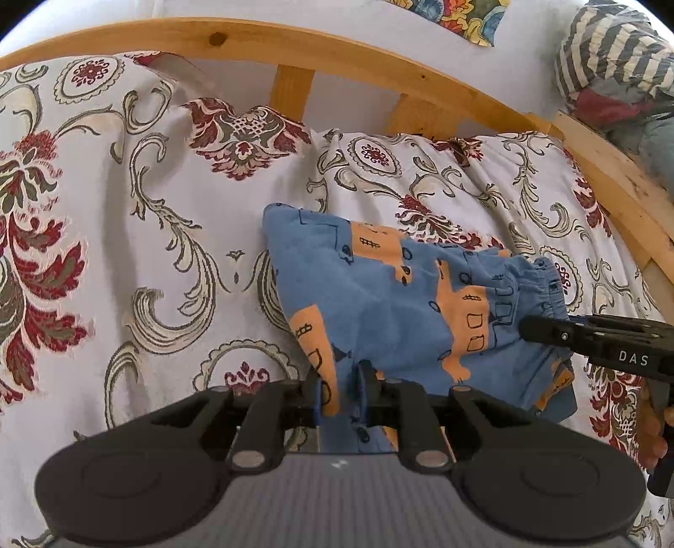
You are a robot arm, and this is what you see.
Depth to the bedspread at pixel [139, 236], please. Measure in cm. No need to be exact. Don't use digits.
Nineteen centimetres
Please determine whether the pants at pixel [391, 303] is closer to the camera than the point at [542, 149]. Answer yes or no.
Yes
So how much further back is the point at [478, 96] than the point at [230, 265], then? Measure in cm. No need to be exact. Don't use digits.
Nineteen centimetres
Tell me how far into the scene the point at [126, 365] sits, measured from the camera. Measure in cm. No need to be exact. Don't use digits.
Fourteen centimetres
Please tell me the depth of the point at [177, 281] as seen from the camera. Measure in cm. No need to be exact. Don't use digits.
Twenty centimetres
Figure out whether the point at [582, 337] or the point at [213, 226] is nearer the camera.
The point at [582, 337]
dist the pants at pixel [391, 303] to the bedspread at pixel [139, 236]? Measure in cm. No need to be exact. Don't use digits.
Eighteen centimetres
